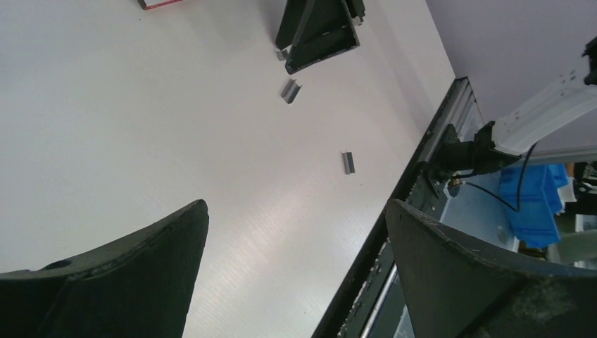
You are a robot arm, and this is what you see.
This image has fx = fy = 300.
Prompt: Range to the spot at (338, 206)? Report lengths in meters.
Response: Approximately 0.455 m.

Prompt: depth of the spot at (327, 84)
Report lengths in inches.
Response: I'd say 18.4 in.

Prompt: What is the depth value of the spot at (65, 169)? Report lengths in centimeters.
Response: Roughly 24.7 cm from the viewpoint.

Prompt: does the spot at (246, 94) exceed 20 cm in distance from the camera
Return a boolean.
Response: True

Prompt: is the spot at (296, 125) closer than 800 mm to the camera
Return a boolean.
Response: True

